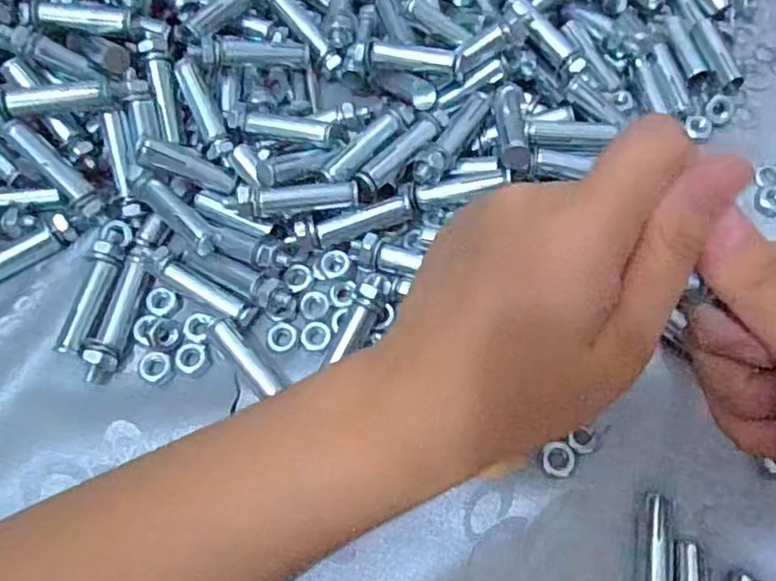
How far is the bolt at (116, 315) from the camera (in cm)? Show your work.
Edges: (146, 252), (86, 376)
Actual size ≈ 5.8 cm
Apparent size = √((146 - 86)² + (376 - 252)²) = 138 px
Focal length ≈ 650 px
Depth = focal length · actual size / apparent size = 650 · 5.8 / 138 = 27.3 cm
